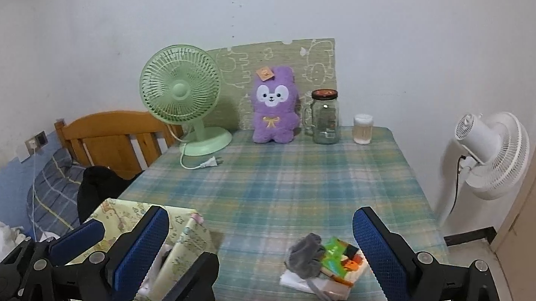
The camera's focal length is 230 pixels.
[request] Sweeping a vertical line from the image's left edge toward its right, would it reach the fan at (179,83) before the purple plush at (275,96)?
[reply] Yes
[request] In this frame rotated by 180 degrees, is the fan at (179,83) to the right or left of the jar at (323,127)?
[reply] Right
